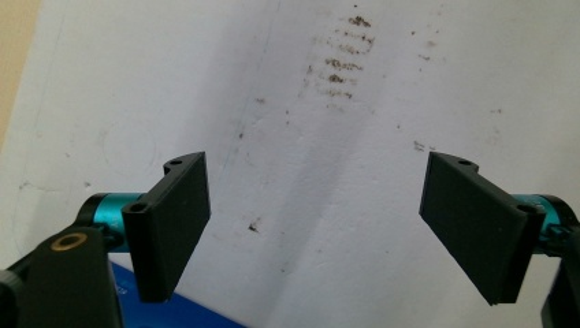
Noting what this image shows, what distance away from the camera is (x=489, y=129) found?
214 millimetres

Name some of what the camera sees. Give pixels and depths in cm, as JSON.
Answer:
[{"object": "smudges", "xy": [342, 62], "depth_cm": 22.4}]

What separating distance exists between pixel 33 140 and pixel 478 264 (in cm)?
34.0

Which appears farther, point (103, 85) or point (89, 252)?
point (103, 85)

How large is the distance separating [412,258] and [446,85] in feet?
0.435

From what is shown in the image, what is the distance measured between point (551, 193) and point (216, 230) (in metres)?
0.254

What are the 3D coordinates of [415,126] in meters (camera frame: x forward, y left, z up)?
(0.220, -0.093, 0.028)

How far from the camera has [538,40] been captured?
0.205 metres

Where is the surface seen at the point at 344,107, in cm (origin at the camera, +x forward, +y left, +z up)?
(22.6, -4.1, 4.3)

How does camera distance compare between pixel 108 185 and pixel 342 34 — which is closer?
pixel 342 34

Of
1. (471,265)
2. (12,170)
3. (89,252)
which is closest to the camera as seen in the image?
(89,252)

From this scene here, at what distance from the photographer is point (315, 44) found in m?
0.226

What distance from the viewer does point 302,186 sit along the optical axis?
0.235m

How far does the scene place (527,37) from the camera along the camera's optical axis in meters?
0.206

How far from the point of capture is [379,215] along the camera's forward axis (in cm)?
22.9

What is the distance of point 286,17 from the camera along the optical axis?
228mm

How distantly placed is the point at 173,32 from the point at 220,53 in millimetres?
45

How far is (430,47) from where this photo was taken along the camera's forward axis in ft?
0.705
